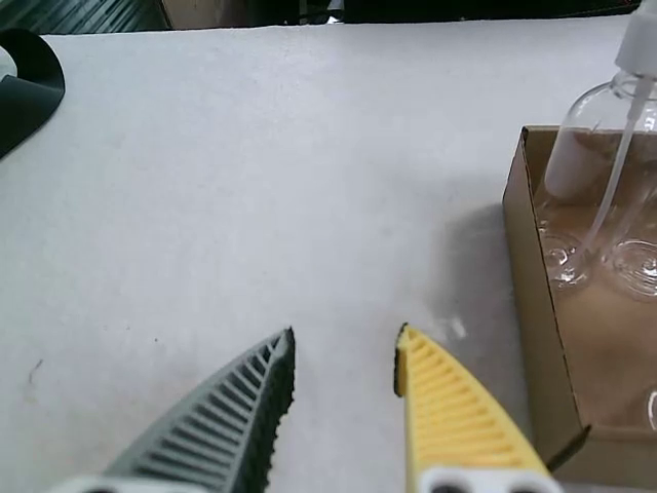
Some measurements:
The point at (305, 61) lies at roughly 388 mm from the camera.
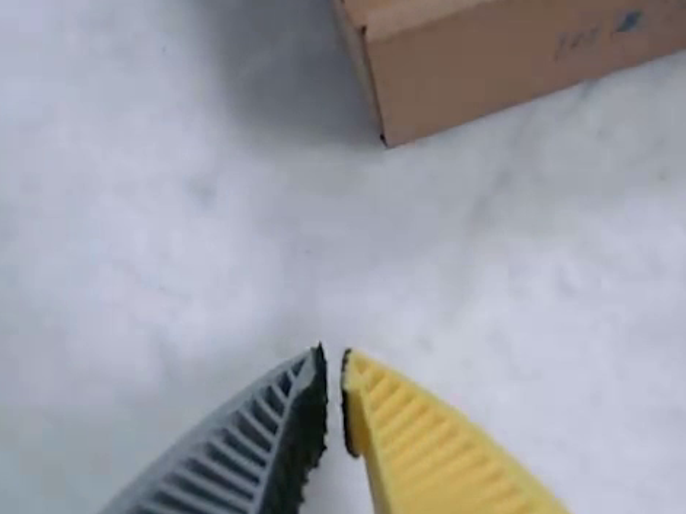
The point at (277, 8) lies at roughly 158 mm from the camera.
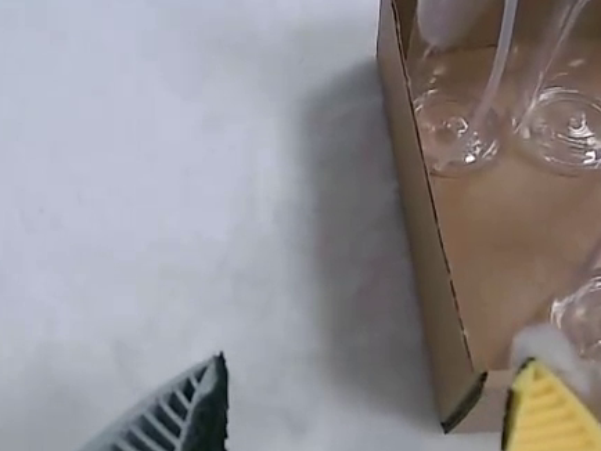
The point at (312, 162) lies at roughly 231 mm from the camera.
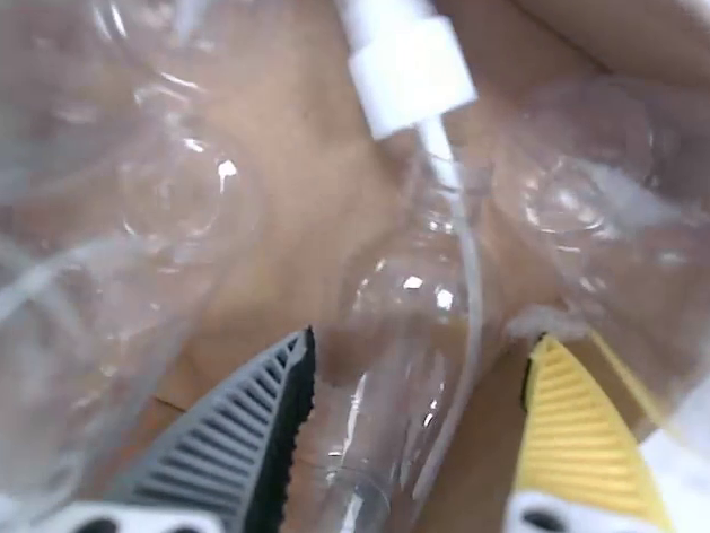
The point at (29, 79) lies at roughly 121 mm from the camera.
